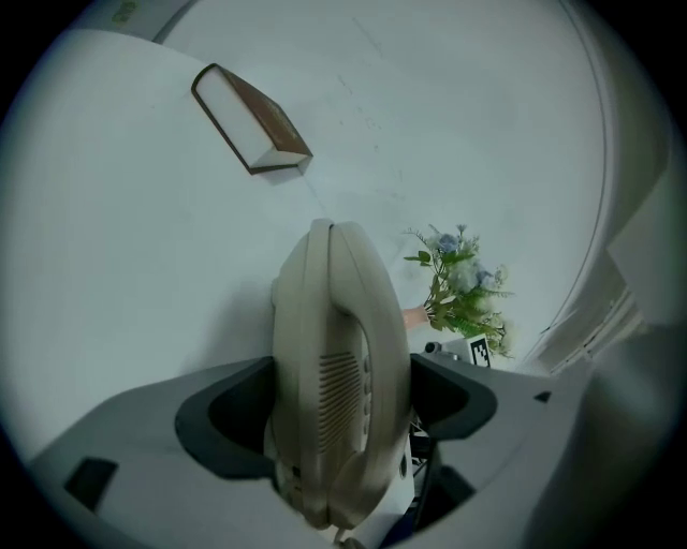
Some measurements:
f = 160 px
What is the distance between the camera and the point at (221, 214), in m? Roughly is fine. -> 0.12m.
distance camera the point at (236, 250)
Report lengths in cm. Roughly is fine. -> 12cm.
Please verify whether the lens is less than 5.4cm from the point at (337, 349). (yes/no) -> No.
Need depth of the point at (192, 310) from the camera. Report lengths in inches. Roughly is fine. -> 3in.
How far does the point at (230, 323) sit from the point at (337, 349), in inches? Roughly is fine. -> 3in.
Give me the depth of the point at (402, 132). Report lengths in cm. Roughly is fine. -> 28cm.
